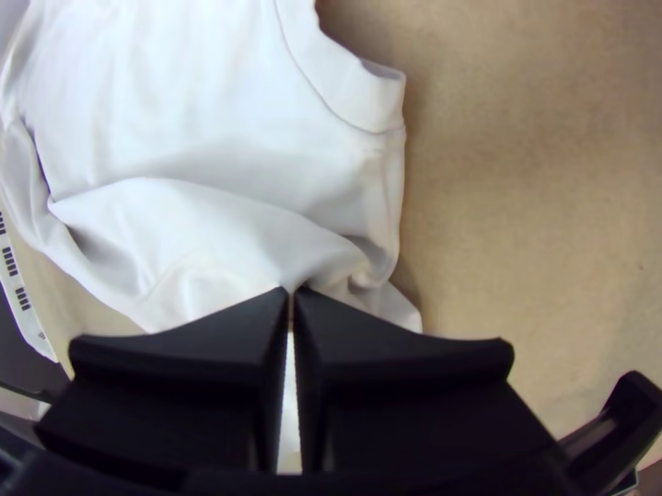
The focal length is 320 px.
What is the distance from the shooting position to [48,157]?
0.672 feet

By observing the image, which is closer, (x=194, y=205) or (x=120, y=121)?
(x=194, y=205)

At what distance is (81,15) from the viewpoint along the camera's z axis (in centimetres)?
16.4

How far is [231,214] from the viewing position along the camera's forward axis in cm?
14.3

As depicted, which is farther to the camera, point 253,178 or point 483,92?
point 253,178

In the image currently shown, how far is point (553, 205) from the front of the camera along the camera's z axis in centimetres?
12.1

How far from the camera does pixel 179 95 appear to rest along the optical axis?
0.520ft

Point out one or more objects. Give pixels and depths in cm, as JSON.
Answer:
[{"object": "shirt", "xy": [220, 220], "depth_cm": 14.5}]

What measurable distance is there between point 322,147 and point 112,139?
0.17 metres

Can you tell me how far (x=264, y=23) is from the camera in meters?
0.12

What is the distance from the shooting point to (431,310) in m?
0.16

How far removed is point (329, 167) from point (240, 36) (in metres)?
0.08

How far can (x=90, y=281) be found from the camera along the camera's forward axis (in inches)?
7.82

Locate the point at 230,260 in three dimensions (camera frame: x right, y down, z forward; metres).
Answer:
(-0.049, 0.007, 0.149)

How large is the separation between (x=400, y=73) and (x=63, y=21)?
35.5 centimetres

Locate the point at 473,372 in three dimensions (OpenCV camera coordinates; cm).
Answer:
(2.2, 1.9, 4.2)

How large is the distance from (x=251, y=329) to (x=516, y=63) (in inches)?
5.69

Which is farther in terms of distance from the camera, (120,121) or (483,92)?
(120,121)
